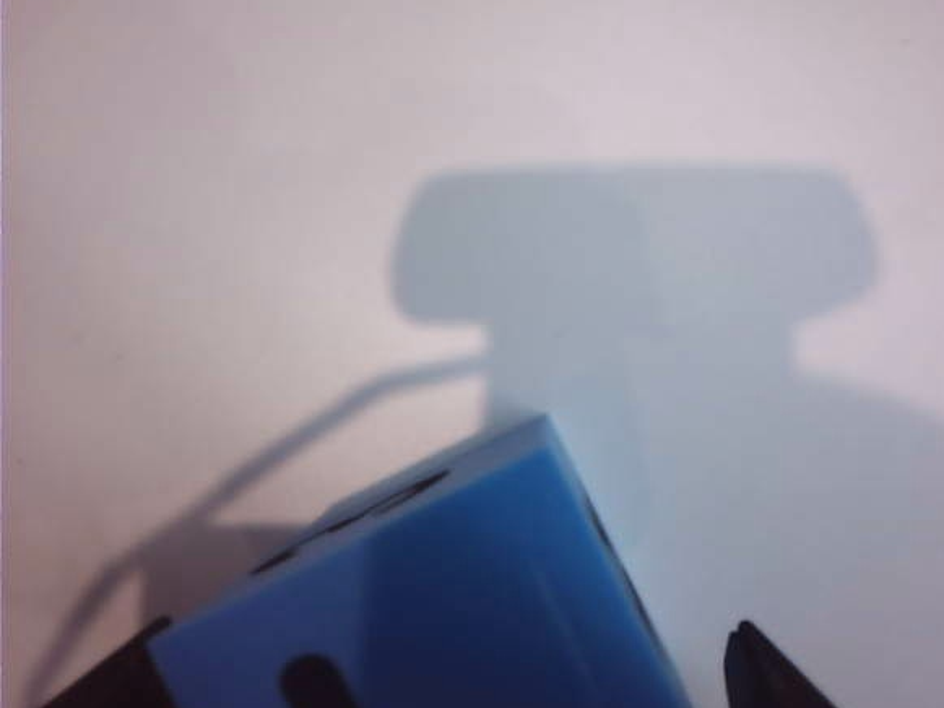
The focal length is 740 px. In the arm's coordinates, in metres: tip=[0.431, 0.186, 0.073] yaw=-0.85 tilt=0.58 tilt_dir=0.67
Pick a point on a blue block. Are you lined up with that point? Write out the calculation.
Blue block: at (457, 611)
Spot straight below the gripper: (460, 648)
Error right in the image ≈ 0.001 m
Error up in the image ≈ 0.010 m
Image right, in the arm's axes = (cos(yaw), sin(yaw)) = (cos(-0.85), sin(-0.85)) = (0.660, -0.751)
Image up, in the arm's axes = (-sin(yaw), cos(yaw)) = (0.751, 0.660)
Move = error right · image right + error up · image up = 0.001 · (0.660, -0.751) + 0.010 · (0.751, 0.660) = (0.008, 0.006) m
Goal = tip + move = (0.431, 0.186) + (0.008, 0.006) = (0.439, 0.192) m
Distance to move = √(0.008² + 0.006²) = 0.010 m
Lined up (within 0.02 m)? 0.010 < 0.02, so yes
